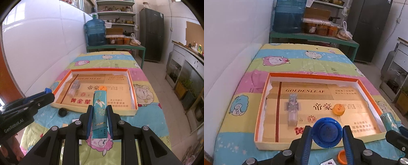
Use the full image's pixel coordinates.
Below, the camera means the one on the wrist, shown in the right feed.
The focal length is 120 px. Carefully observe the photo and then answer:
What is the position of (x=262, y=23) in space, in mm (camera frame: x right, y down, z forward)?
(-261, -341, 628)

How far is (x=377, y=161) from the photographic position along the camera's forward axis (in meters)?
0.053

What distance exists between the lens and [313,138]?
0.361 feet

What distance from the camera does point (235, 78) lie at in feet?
1.119

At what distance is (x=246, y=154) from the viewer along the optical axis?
182 mm

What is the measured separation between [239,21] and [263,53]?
26.4 centimetres

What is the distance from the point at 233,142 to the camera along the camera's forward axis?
0.643 ft

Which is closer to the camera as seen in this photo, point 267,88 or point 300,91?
point 267,88

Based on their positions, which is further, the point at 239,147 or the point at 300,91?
the point at 300,91

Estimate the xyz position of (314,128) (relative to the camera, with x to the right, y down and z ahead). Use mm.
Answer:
(8, 45, 114)

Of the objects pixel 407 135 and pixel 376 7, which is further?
pixel 376 7

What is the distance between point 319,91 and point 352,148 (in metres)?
0.294

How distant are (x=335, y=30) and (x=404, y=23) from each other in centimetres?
151.2

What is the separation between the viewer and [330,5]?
1.794m

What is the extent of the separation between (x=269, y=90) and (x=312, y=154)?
0.211 meters

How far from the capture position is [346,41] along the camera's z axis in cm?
104.6

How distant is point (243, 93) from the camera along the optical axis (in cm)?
32.0
